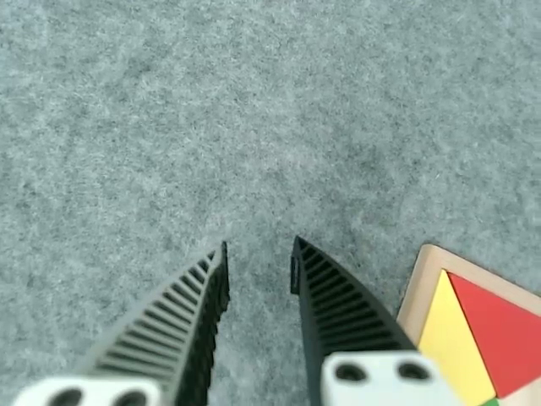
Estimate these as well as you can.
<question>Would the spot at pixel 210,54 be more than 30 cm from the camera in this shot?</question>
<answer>no</answer>
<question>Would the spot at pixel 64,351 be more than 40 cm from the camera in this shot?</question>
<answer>no</answer>
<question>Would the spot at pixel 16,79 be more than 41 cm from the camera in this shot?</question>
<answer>no</answer>
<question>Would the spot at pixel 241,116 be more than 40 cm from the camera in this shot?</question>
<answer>no</answer>
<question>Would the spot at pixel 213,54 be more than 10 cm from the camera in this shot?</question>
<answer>yes</answer>
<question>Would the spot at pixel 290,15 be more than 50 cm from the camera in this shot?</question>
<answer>no</answer>
